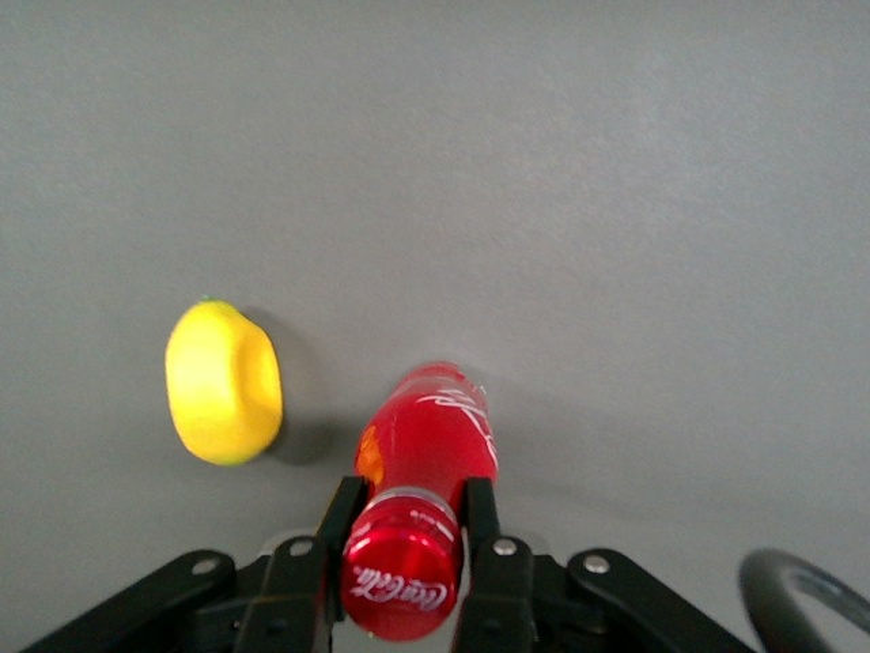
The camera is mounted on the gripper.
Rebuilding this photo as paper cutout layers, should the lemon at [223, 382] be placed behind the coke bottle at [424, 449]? yes
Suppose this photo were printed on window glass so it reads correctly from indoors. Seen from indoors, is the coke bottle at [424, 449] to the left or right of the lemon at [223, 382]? right
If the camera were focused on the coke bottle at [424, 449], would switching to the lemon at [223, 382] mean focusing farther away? yes
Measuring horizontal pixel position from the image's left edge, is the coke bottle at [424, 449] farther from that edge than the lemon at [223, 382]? yes
